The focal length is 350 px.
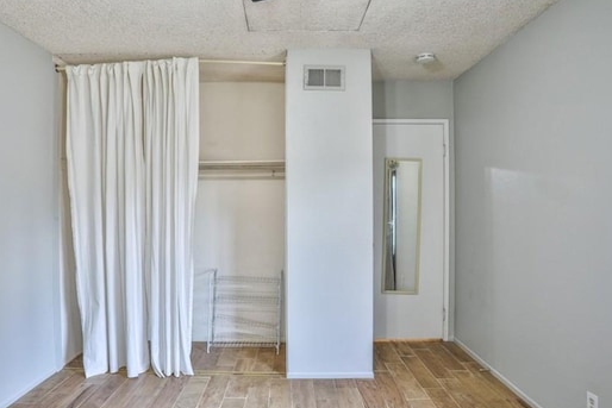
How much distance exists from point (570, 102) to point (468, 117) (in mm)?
1147

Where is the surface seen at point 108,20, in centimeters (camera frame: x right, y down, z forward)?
(-130, -121, 222)

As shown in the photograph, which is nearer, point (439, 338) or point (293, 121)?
point (293, 121)

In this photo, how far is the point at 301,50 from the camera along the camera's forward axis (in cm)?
272

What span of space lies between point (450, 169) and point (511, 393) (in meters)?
1.92

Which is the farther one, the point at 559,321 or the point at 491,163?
the point at 491,163

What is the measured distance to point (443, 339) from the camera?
136 inches

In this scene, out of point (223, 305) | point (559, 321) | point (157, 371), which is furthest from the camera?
point (223, 305)

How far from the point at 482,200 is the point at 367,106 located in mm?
1249

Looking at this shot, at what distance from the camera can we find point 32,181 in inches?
96.5

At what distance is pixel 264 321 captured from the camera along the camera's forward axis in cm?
331

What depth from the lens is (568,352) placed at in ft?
6.80

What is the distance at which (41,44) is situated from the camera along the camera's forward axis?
2508 millimetres

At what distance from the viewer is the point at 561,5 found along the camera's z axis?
7.12 feet

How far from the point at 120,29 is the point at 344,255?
2278 millimetres

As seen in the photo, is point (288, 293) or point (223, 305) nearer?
point (288, 293)

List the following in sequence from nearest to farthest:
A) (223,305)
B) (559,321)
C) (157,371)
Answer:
(559,321) → (157,371) → (223,305)

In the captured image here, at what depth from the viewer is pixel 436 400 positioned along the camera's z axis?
94.8 inches

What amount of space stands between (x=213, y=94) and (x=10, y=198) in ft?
6.15

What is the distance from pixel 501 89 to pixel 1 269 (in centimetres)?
377

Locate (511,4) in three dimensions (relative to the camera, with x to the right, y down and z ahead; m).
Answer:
(1.22, -1.20, 2.21)

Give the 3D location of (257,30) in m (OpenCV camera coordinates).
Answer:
(-0.34, -1.20, 2.41)

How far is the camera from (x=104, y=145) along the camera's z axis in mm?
2688
